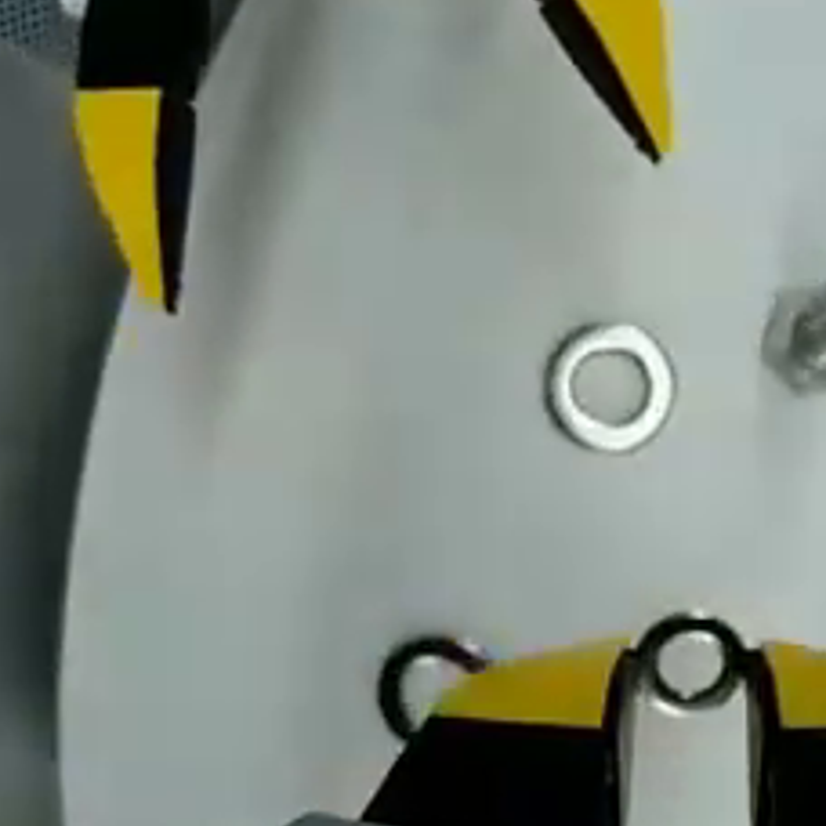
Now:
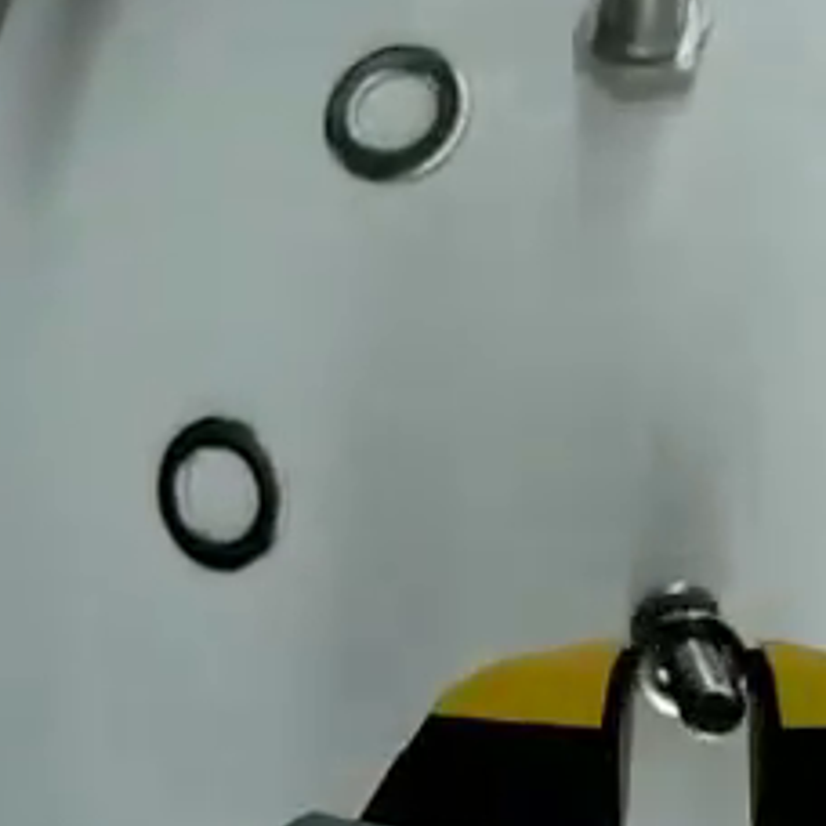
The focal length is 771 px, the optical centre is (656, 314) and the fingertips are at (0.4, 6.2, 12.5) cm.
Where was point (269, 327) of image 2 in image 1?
[489, 563]
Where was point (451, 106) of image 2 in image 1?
[657, 391]
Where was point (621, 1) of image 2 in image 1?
[825, 331]
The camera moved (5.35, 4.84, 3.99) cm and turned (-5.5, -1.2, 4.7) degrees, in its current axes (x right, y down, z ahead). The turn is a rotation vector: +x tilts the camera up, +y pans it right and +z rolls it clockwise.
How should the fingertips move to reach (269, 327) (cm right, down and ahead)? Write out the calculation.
Same point in image 1: (489, 563)
Lens distortion: too large to triangulate
Depth by eye ≈ 16.1 cm
Right of the camera ≈ -8.9 cm
Down from the camera ≈ 0.3 cm
From the fingertips = (right, down, depth) − fingertips = (-8.9, 0.3, 16.1) − (0.4, 6.2, 12.5) = (-9.3, -5.9, 3.6) cm
Would closing now pinch that exact spot? no
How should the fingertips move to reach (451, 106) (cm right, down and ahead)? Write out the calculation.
Same point in image 1: (657, 391)
Lens distortion: small
Without the rotation = (657, 391) rotated by (5.5, 1.2, -4.7) degrees = (676, 316)
Disparity in x = 676 − 451 = 225 px
Pixels from centre = 676 − 656 = 20 px
Depth = (focal length × move right − pixels from centre × move ahead) / disparity = (771 × 5.35 − 20 × 3.99) / 225 = (4124.85 − 79.8) / 225 = 4045.05 / 225 = 18.0 cm
Right of the camera ≈ -5.1 cm
Down from the camera ≈ -5.1 cm
From the fingertips = (right, down, depth) − fingertips = (-5.1, -5.1, 18.0) − (0.4, 6.2, 12.5) = (-5.5, -11.3, 5.5) cm
Would closing now pinch that exact spot? no
